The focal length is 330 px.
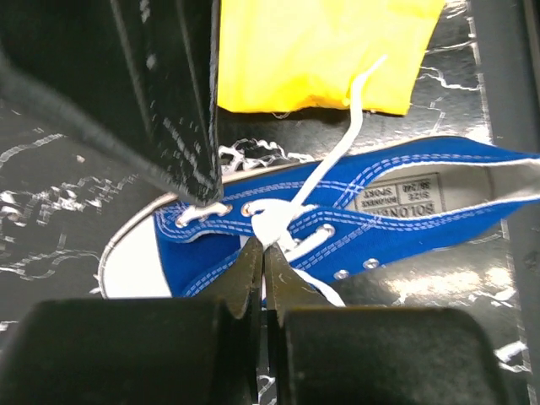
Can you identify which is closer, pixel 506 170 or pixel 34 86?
pixel 34 86

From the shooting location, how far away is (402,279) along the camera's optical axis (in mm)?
215

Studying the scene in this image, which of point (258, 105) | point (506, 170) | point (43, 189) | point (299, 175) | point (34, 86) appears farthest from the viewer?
point (43, 189)

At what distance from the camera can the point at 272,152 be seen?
0.751 feet

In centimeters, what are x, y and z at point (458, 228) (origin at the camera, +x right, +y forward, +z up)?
(9.1, 15.9, -1.1)

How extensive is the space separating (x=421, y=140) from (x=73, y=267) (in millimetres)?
263

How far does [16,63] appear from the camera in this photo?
2.55 inches

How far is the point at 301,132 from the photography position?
0.740 ft

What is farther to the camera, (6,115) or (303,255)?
(6,115)

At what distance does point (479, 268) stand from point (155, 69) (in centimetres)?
21.6

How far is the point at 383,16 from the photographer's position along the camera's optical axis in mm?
194

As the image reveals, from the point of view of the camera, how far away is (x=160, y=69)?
3.82 inches

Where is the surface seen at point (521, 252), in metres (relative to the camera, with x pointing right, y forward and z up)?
(0.159, 0.206, -0.030)

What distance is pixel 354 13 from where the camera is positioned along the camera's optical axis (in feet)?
0.629

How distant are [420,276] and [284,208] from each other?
114mm

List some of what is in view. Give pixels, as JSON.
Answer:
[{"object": "white lace", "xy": [338, 156]}]

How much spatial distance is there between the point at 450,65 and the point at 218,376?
0.777ft

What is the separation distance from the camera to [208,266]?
19.1 cm
